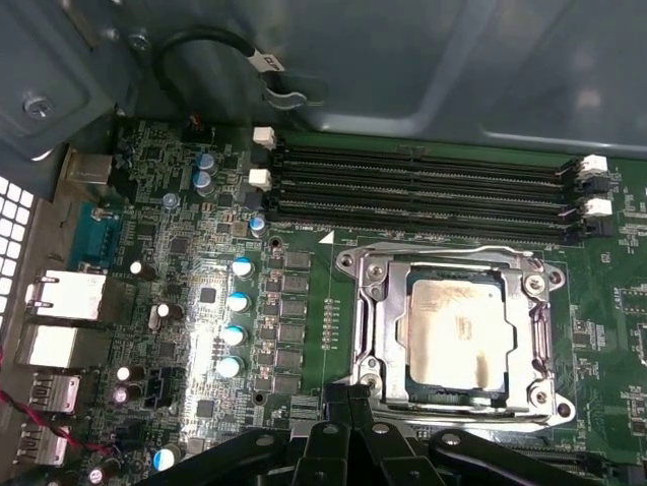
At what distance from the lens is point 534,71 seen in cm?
14.8

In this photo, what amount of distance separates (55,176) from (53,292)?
0.045 metres

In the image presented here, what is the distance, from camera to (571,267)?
182 millimetres

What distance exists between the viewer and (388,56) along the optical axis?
15.0cm

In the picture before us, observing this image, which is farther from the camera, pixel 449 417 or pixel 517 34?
pixel 449 417

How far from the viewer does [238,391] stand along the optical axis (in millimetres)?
164

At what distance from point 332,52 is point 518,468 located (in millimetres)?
142

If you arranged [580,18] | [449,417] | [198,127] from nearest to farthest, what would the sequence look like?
[580,18], [449,417], [198,127]

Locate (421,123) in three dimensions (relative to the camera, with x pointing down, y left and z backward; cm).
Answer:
(-5.5, -4.5, -18.8)

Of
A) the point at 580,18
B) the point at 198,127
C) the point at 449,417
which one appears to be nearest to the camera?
the point at 580,18

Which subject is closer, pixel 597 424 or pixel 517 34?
pixel 517 34

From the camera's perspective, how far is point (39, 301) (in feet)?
0.463

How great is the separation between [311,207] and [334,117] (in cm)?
4.6

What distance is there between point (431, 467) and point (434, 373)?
2.99 inches

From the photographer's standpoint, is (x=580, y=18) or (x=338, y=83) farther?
(x=338, y=83)

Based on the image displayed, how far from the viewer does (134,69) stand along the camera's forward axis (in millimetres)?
151

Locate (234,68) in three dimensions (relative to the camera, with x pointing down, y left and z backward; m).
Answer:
(-0.068, 0.035, -0.158)

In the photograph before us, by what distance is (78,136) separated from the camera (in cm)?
16.3

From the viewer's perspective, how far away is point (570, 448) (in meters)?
0.163

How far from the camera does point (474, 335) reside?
0.165m

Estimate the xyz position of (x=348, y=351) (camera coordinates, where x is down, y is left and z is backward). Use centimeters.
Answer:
(4.6, -1.1, -16.9)

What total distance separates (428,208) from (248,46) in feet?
0.332

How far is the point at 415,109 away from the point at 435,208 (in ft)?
0.149
